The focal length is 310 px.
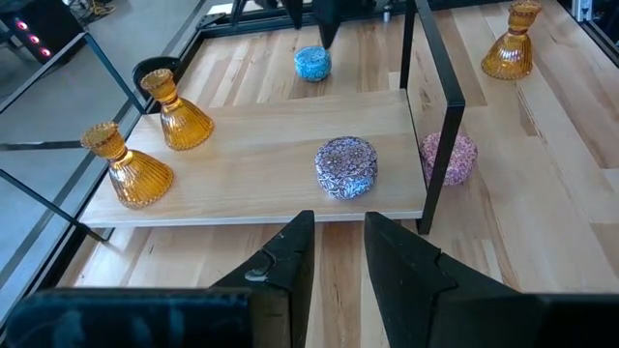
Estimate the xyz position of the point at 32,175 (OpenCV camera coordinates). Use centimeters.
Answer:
(-164.0, -1.0, 181.7)

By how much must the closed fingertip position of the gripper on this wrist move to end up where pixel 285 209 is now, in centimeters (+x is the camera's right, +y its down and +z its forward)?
(-3.8, 1.5, 22.2)

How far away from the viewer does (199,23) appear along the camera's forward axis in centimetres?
73.9

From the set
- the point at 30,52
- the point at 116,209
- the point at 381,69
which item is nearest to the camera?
the point at 116,209

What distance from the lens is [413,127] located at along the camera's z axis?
14.96 inches

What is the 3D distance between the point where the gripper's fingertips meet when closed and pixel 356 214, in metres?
0.209

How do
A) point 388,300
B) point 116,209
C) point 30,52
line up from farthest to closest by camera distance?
1. point 30,52
2. point 116,209
3. point 388,300

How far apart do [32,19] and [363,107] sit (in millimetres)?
3267

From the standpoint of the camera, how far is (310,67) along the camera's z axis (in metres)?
0.530

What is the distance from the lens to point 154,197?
367mm

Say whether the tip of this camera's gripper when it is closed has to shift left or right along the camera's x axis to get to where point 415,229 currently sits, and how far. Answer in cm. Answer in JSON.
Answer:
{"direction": "right", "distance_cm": 10.3}

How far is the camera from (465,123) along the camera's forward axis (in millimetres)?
433

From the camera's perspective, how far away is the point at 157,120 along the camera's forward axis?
1.554ft

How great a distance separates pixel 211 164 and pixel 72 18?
11.037 ft

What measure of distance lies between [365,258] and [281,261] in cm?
27.9

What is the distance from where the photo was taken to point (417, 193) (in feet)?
1.048

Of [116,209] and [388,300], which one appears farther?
[116,209]

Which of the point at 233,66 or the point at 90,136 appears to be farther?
the point at 233,66

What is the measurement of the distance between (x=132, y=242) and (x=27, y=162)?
7.058ft

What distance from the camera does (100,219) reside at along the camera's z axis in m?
0.365

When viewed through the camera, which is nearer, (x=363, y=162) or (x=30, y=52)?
(x=363, y=162)

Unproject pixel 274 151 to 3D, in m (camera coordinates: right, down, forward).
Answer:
(-0.047, -0.032, 0.389)

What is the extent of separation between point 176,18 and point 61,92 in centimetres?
124.4

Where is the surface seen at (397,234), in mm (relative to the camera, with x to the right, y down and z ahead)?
(23, 16, 85)

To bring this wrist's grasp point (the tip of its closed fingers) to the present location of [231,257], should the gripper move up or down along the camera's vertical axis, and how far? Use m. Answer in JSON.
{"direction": "down", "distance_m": 0.073}

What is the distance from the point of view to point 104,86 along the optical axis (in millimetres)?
2330

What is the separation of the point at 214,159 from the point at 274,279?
35.8cm
